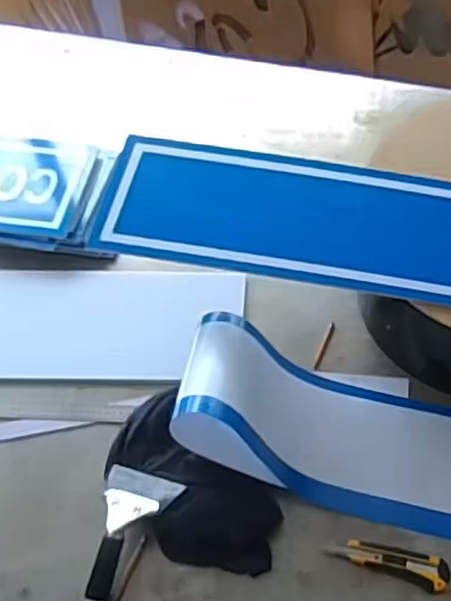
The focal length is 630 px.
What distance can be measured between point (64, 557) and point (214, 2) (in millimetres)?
1649

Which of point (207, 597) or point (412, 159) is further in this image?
point (412, 159)

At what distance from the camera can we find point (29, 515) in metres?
0.863

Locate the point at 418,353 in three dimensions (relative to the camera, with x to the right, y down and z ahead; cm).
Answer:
(29.2, 8.3, 92.2)

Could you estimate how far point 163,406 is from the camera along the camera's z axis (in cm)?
86.6

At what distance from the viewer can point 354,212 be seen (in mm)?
1025

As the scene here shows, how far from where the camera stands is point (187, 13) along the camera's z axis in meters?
2.042

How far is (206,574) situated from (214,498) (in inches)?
3.95

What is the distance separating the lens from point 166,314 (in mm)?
1051

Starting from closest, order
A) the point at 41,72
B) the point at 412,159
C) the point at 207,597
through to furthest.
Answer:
the point at 207,597, the point at 412,159, the point at 41,72

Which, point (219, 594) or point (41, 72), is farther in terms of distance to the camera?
point (41, 72)

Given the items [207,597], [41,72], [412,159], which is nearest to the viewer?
[207,597]

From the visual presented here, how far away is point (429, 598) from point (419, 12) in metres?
1.612

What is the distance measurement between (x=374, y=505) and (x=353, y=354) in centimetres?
25.3

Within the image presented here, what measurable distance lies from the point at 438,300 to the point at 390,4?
4.286 feet

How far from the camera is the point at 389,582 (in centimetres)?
73.5

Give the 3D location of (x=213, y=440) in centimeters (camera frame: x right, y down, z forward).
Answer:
(-1.4, 18.1, 79.2)

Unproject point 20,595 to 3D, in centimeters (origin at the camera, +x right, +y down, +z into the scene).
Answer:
(-26.3, 38.3, 80.2)

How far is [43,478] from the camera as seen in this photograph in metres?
0.899

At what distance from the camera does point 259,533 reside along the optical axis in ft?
2.596

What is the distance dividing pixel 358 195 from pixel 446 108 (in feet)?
0.584

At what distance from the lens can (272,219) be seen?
3.381 feet
